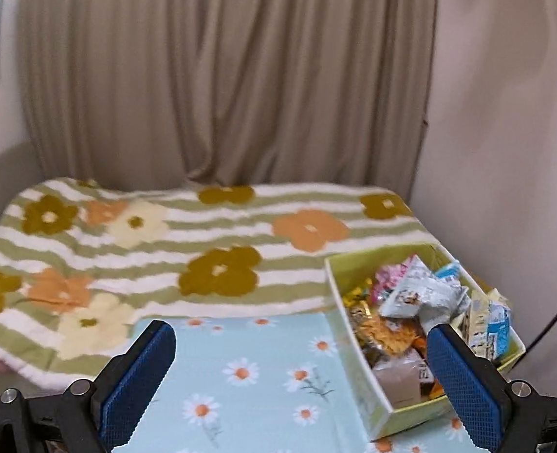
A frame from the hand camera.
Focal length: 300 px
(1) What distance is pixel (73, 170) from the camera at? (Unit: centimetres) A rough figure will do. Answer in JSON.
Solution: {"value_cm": 141}
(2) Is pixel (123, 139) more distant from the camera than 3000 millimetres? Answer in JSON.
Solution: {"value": false}
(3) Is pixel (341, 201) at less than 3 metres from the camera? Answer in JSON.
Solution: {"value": true}
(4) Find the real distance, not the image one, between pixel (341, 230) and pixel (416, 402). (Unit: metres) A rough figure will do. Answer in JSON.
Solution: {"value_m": 0.86}
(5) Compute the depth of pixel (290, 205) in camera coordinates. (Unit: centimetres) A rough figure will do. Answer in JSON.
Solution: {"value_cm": 131}
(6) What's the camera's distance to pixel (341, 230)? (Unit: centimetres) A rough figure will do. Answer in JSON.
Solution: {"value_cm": 117}
